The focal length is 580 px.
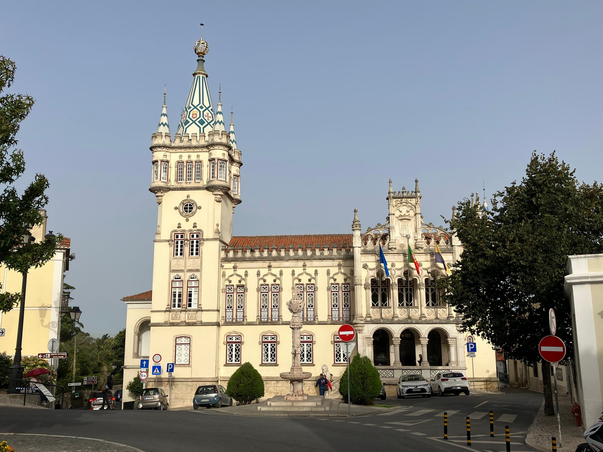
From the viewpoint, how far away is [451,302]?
83.6 ft

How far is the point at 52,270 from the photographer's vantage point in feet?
144

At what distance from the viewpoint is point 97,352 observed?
7381 centimetres

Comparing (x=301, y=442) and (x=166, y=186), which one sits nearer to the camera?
(x=301, y=442)

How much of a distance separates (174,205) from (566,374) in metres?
32.2

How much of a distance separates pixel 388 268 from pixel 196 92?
22.4 m

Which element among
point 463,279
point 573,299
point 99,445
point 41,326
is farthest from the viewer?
point 41,326

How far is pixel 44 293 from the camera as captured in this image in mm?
43438

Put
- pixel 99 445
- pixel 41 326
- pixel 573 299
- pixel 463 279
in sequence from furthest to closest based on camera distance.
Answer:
pixel 41 326 → pixel 463 279 → pixel 573 299 → pixel 99 445

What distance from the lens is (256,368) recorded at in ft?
148

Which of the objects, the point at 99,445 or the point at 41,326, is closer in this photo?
the point at 99,445

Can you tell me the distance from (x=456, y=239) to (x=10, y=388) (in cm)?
3203

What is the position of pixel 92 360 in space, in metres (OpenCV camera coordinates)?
(-24.87, 15.98, 69.12)

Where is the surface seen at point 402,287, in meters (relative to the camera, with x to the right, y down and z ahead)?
(8.07, 4.92, 46.56)

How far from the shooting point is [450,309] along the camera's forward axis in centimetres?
4428

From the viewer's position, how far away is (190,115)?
4925cm

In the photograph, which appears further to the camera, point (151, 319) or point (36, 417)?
point (151, 319)

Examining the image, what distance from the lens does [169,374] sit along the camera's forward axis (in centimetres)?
4347

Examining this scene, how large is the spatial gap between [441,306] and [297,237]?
13.5 meters

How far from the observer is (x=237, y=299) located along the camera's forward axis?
46.6 meters

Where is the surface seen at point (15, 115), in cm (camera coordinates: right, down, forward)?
(-715, -275, 1452)

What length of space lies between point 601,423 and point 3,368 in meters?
35.1

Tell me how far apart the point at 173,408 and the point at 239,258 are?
40.8 feet
